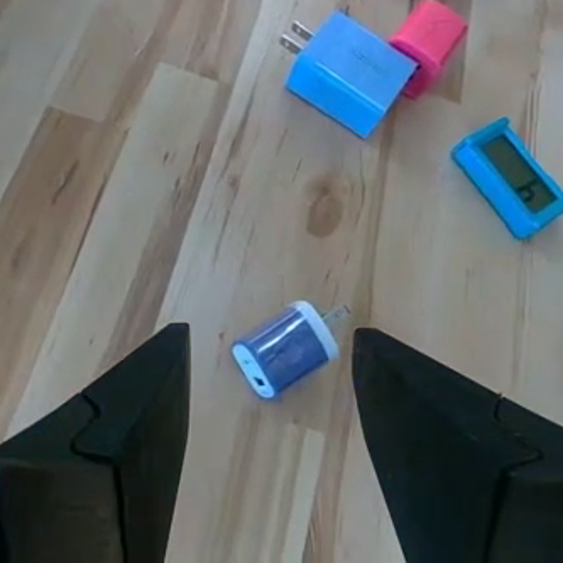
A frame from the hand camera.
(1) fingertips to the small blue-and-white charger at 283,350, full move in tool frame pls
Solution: 1.5 centimetres to the right, 5.7 centimetres down and 10.5 centimetres forward
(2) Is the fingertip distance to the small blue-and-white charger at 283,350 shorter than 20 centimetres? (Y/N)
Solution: Y
